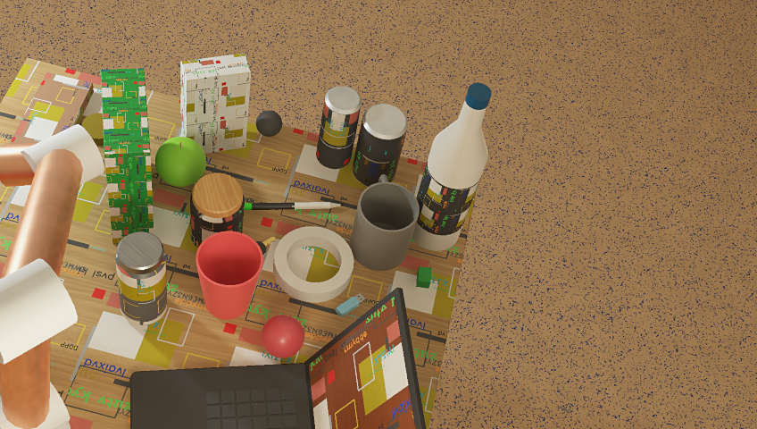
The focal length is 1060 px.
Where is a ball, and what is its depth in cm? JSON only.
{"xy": [282, 336], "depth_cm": 135.8}
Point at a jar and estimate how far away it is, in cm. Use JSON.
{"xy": [142, 278], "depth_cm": 129.9}
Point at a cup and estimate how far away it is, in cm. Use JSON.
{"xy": [228, 267], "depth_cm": 142.8}
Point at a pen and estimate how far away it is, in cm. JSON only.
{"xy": [290, 206], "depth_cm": 153.3}
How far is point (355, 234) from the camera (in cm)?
147.4
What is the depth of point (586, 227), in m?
2.77
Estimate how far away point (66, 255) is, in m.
1.44
